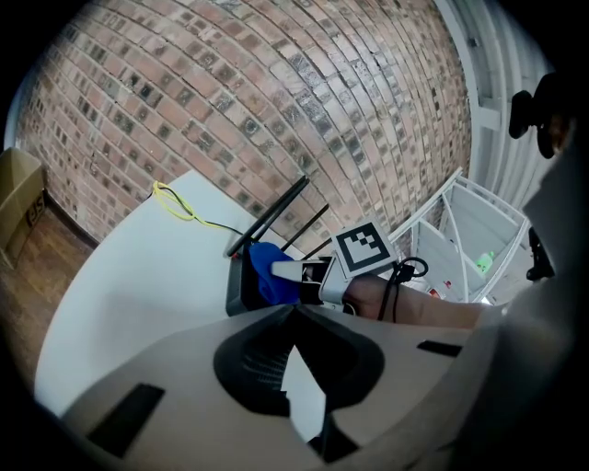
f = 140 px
Seen from the camera, the cloth at (266, 273) lies at a depth of 23.2 centimeters.
The camera is separated from the router at (240, 289) by 19.7 centimeters.
The distance of the spot at (276, 114) from the cloth at (266, 273) is about 44.2 centimeters.
Of the spot at (329, 115) and the spot at (385, 166), nearest the camera position is the spot at (329, 115).
Relative to the camera, the spot at (276, 114) sits at a depth of 34.3 centimeters.
Between the spot at (282, 111) and the spot at (416, 245), the greater distance from the camera belongs to the spot at (416, 245).
